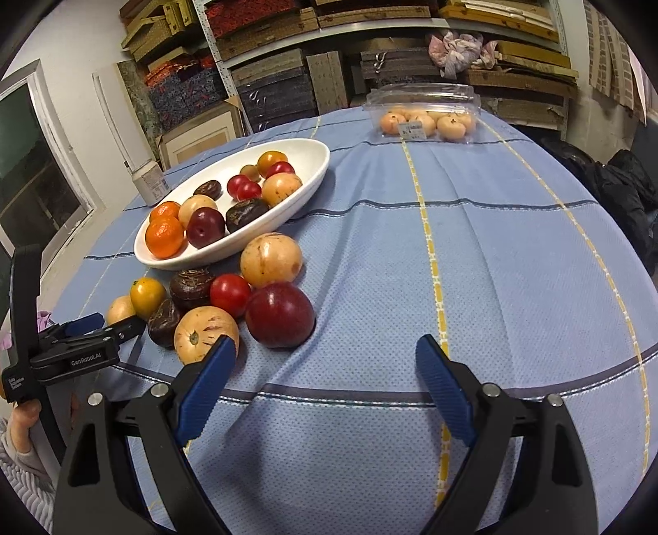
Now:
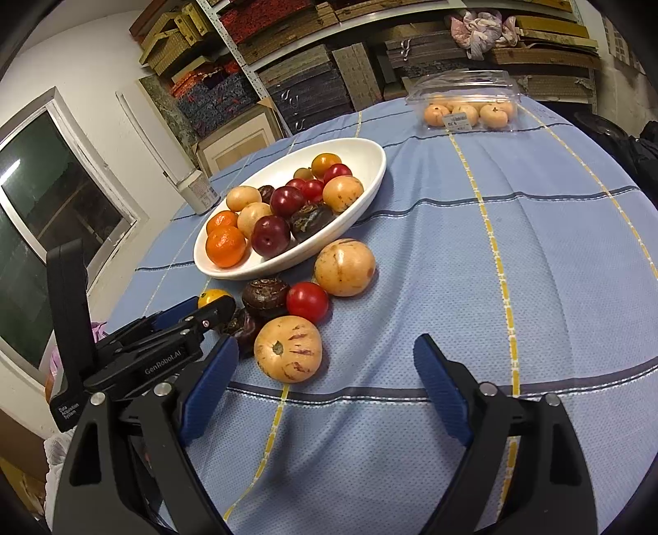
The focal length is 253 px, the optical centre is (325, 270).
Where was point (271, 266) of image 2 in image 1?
[199, 257]
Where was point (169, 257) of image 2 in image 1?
[116, 246]
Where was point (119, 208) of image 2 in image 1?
[78, 194]
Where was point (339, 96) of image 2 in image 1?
[306, 101]
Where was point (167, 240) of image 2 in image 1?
[116, 230]
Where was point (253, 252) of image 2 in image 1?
[189, 243]
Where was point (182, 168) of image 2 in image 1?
[142, 159]
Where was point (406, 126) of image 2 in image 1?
[360, 131]
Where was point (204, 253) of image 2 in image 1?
[143, 241]
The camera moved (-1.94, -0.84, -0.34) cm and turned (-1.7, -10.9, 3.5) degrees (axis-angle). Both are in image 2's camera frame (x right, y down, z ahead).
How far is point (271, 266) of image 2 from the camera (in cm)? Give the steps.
Match in image 1: (199, 257)
Lens distortion: too large to triangulate
Depth ≈ 19.7 cm
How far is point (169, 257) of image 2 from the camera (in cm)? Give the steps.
Match in image 1: (116, 246)
Lens distortion: too large to triangulate
Depth ≈ 42.1 cm
